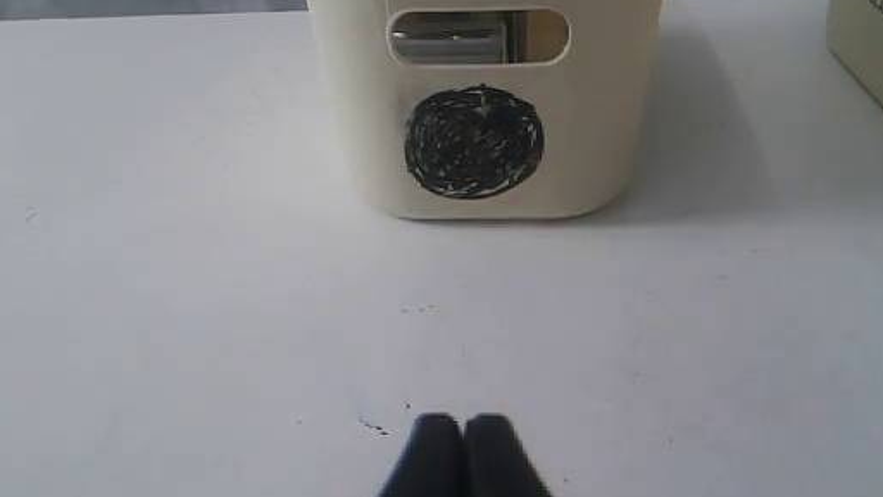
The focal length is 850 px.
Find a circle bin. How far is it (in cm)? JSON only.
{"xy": [506, 132], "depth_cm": 40.3}
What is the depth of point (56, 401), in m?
0.347
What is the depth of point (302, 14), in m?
0.694
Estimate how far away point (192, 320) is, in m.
0.387
